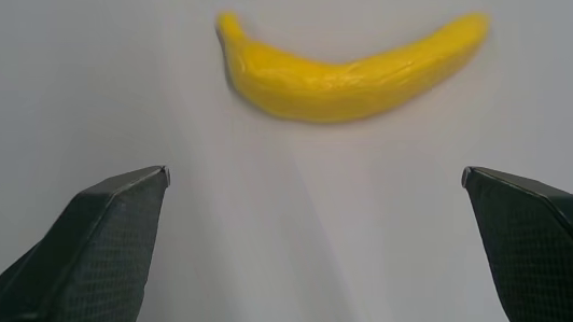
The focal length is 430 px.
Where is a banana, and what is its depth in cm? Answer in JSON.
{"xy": [348, 79], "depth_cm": 20.3}
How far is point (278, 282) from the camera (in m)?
0.18
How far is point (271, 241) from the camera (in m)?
0.19
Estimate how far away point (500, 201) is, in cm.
8.5
